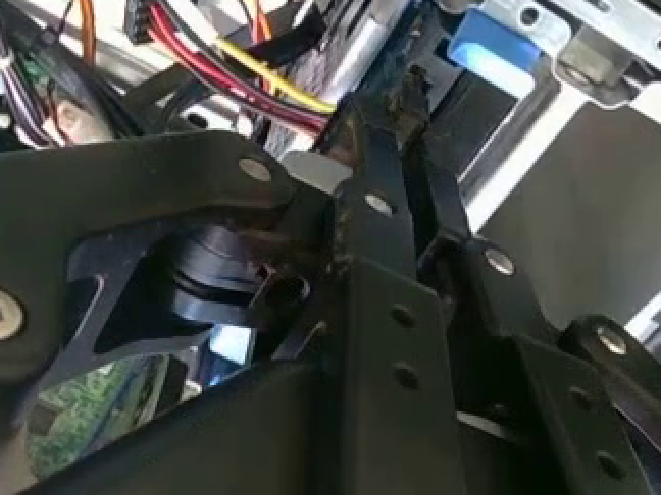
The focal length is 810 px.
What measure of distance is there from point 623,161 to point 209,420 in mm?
198

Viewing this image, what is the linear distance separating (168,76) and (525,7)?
164mm

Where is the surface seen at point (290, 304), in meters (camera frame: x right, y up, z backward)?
(-0.005, -0.008, -0.112)

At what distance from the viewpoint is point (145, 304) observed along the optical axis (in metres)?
0.106

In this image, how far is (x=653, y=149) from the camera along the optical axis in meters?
0.226

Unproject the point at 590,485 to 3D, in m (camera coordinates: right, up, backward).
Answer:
(0.025, -0.023, -0.080)

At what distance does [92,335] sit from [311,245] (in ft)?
0.106

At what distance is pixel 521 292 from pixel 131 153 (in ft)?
0.197

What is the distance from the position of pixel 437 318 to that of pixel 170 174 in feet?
0.122

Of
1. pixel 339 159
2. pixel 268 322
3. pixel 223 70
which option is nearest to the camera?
pixel 268 322

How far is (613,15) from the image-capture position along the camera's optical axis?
0.132 meters

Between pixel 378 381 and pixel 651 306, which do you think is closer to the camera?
pixel 378 381

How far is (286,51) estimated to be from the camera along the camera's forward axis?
20.3 centimetres

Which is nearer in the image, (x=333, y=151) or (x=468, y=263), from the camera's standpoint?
(x=468, y=263)

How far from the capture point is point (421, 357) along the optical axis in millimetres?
86

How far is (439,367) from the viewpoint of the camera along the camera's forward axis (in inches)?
3.41

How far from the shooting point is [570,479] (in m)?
0.080

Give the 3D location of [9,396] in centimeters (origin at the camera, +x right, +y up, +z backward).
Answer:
(-2.7, -1.2, -6.8)

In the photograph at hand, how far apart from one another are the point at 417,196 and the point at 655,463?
0.190ft

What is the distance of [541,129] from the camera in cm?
16.0

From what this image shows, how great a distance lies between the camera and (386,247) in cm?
11.0

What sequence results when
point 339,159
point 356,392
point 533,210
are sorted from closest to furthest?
point 356,392, point 339,159, point 533,210

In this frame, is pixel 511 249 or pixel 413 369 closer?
pixel 413 369
